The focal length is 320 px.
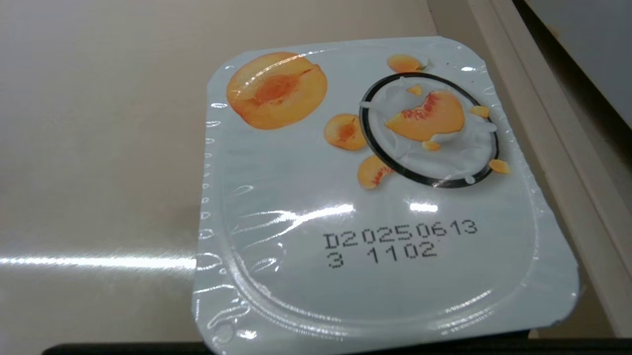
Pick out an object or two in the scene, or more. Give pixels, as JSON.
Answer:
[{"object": "raised strip", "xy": [553, 148]}]

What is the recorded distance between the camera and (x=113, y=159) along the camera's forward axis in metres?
0.123

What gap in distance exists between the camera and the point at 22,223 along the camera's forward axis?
10.6cm

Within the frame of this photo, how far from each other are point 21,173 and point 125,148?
33mm

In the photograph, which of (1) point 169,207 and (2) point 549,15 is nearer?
(1) point 169,207

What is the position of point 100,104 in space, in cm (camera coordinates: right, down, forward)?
(-9.0, -3.2, 13.5)

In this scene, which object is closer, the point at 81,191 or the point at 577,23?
the point at 81,191

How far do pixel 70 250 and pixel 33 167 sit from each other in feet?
0.121

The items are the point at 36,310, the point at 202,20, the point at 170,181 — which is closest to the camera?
the point at 36,310

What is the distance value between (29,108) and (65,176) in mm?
38

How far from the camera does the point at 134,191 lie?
11.8 cm

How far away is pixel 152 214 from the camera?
0.379 ft

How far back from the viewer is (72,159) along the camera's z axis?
12.1 cm

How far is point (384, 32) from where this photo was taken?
201mm

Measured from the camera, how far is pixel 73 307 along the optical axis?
97mm

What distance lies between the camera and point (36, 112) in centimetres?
12.8

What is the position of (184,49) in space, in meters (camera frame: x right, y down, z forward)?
(-0.066, -0.065, 0.161)

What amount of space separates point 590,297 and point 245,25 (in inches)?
7.56
